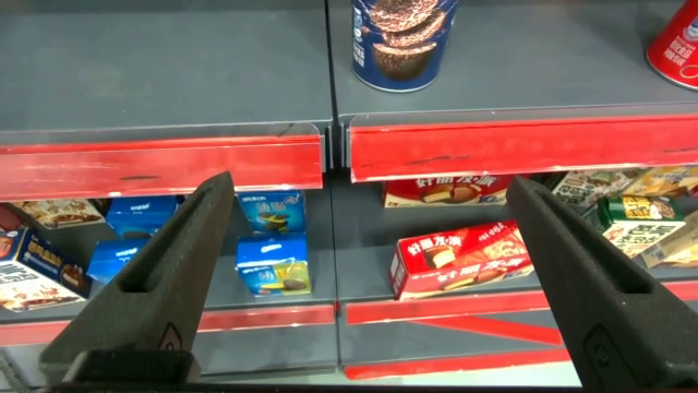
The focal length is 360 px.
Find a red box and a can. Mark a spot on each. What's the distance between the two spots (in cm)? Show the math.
Red box: pixel (449, 261), depth: about 48.1 cm
Can: pixel (400, 26), depth: about 21.1 cm
Offset in the image plane: about 21.6 cm
Depth offset = 48.1 - 21.1 = 27.0 cm
Straight-line distance = sqrt(offset in the image plane^2 + depth offset^2) = sqrt(21.6^2 + 27.0^2) = 34.6 cm
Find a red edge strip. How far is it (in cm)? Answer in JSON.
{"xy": [285, 317], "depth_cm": 53.8}
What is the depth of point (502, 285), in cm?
55.8
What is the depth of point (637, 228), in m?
0.480
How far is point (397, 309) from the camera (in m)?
0.555
